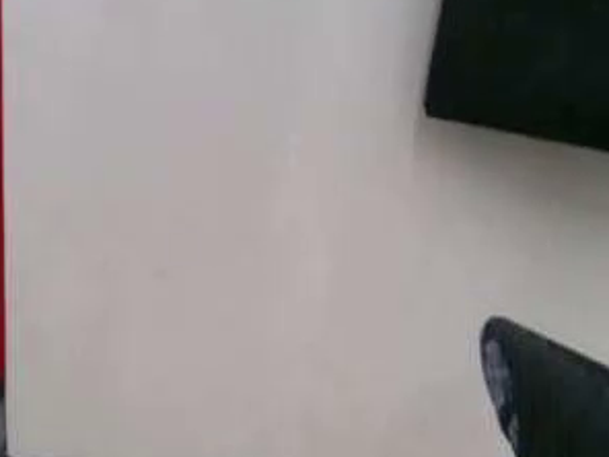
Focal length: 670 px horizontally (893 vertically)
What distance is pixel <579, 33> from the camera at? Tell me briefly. Approximately 606 mm.
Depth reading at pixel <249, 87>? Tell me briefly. It's 633 mm away.
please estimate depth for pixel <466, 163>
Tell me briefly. I'd estimate 666 mm.
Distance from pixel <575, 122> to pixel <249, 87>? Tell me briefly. Close to 274 mm.
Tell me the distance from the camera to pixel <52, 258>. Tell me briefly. The depth is 659 mm.
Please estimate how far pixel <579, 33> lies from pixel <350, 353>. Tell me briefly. Just about 289 mm.
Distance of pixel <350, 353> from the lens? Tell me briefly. Close to 711 mm.
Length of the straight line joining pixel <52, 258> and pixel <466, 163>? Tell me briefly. Approximately 408 mm.
